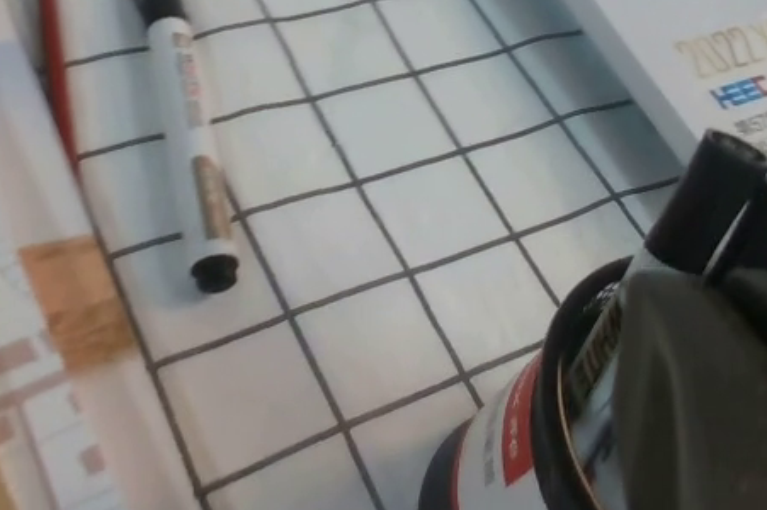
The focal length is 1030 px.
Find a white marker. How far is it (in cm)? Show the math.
Pixel: (198, 186)
Endpoints: (164, 124), (207, 115)
Size in pixels = sqrt((207 - 164)^2 + (124 - 115)^2) = 44 px
Actual size: about 1.5 cm
Depth = focal length * actual size / size in pixels = 1030 * 1.5 / 44 = 35.1 cm
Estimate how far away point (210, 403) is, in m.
0.312
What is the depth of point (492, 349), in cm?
34.7
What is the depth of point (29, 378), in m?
0.278
